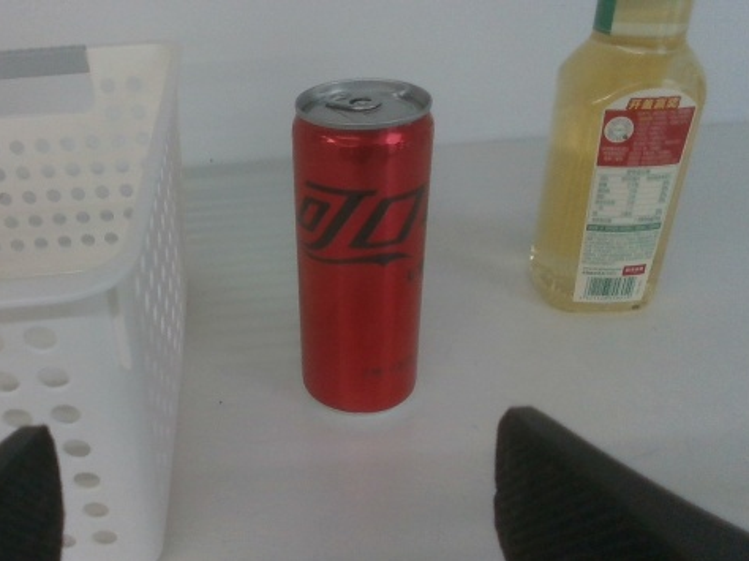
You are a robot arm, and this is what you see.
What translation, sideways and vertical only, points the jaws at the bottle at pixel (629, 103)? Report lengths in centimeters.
16.5 right, 2.6 up
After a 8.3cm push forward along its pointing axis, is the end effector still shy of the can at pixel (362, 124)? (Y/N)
Y
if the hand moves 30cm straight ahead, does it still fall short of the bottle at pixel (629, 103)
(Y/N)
N
